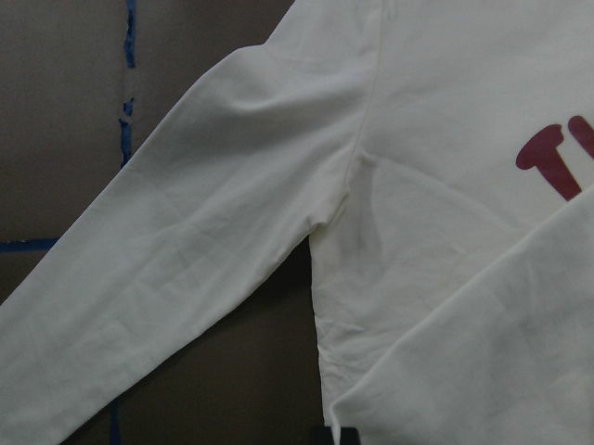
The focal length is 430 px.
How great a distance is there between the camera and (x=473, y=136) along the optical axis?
26.5cm

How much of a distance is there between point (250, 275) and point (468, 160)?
0.522ft

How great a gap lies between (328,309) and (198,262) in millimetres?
101

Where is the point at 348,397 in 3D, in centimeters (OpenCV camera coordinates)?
(2.4, 8.3, 20.2)

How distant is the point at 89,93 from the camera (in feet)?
1.20

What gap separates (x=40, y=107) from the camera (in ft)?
1.25

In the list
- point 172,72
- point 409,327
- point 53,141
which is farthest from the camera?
point 53,141

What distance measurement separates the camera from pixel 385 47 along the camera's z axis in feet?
0.95

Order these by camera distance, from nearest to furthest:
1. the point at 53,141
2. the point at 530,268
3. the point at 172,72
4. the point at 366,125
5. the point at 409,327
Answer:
the point at 530,268 → the point at 409,327 → the point at 366,125 → the point at 172,72 → the point at 53,141

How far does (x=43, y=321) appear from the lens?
343 mm

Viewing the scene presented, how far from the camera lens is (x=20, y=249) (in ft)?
1.19

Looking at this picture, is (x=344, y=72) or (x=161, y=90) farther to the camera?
(x=161, y=90)

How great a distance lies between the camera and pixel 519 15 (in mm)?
267

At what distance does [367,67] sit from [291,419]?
0.782ft

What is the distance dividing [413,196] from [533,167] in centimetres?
7.0

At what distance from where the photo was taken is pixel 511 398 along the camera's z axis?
8.98 inches

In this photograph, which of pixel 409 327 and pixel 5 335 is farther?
pixel 5 335

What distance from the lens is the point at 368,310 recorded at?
268 millimetres

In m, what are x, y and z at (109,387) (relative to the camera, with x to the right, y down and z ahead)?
(-0.138, 0.122, 0.315)

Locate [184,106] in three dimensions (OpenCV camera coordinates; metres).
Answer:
(-0.085, -0.086, 0.319)

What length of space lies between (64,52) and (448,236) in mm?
362

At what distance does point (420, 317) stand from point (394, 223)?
0.194 ft
